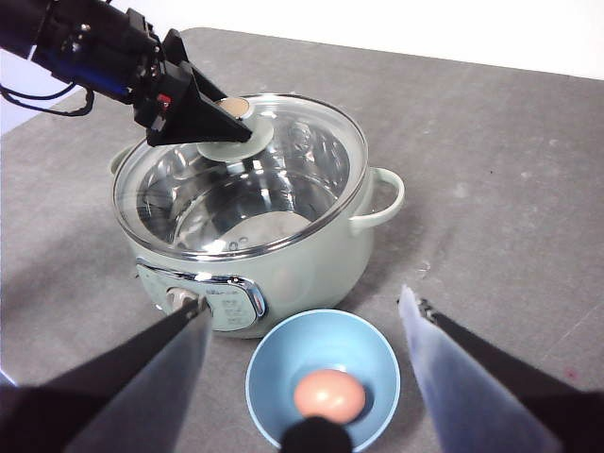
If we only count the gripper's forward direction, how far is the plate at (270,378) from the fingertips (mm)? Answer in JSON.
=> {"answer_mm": 172}
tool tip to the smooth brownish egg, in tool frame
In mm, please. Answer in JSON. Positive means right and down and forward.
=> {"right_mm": 17, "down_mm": 178, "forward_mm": 154}
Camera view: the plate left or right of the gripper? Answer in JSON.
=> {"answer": "left"}
